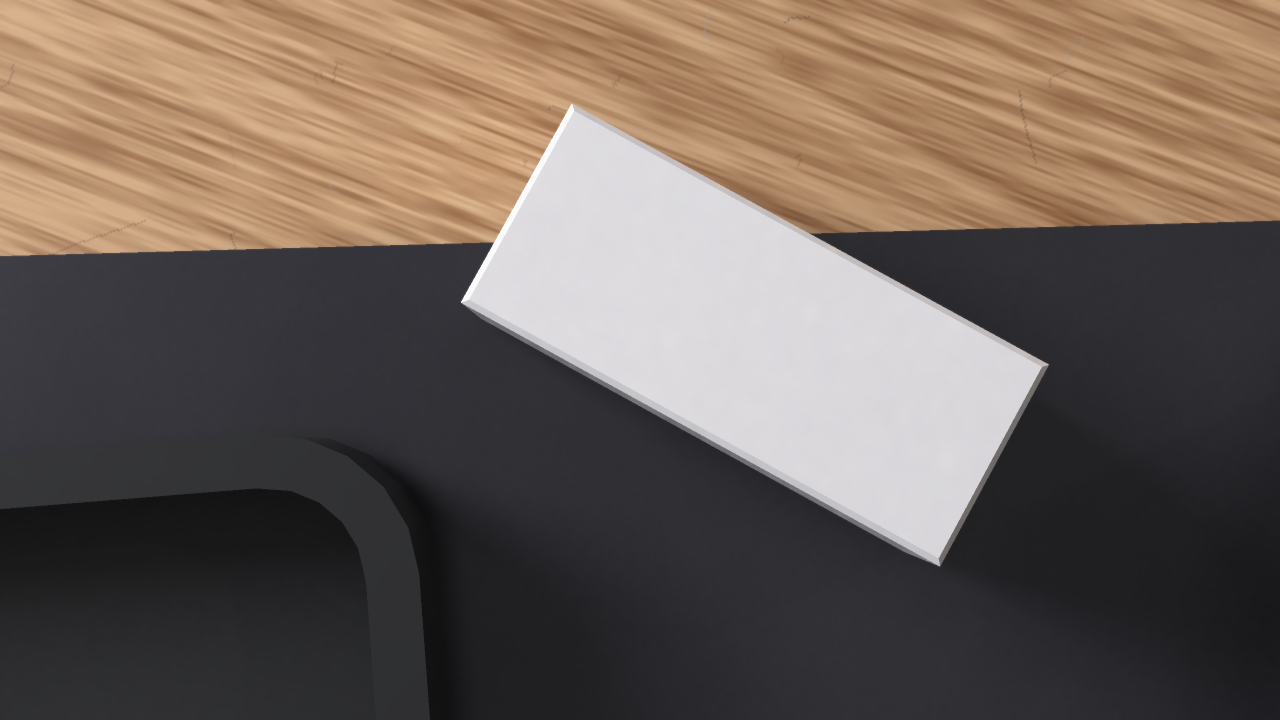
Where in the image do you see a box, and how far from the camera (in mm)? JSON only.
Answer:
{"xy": [754, 336], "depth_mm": 214}

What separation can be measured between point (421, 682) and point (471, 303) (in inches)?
1.99

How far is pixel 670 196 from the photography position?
0.706 feet

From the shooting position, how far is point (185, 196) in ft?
0.813

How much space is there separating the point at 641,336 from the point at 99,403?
8.4cm

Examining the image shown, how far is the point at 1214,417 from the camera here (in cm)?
24.4

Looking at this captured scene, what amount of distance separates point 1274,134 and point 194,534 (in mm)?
167

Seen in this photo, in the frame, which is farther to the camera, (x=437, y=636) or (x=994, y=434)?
(x=437, y=636)

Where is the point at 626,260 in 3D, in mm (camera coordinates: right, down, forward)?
(-2, -13, 215)

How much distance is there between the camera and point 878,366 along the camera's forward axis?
21.4 cm

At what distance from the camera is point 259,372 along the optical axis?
0.244 m

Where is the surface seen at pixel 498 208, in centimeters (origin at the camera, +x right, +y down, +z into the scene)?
(-2.1, -2.2, 24.8)

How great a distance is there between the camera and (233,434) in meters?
0.243

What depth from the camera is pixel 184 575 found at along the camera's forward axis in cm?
23.9

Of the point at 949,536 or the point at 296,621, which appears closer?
the point at 949,536

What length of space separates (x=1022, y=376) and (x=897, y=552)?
40 mm

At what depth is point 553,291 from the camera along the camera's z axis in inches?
8.45

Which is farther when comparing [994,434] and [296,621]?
[296,621]
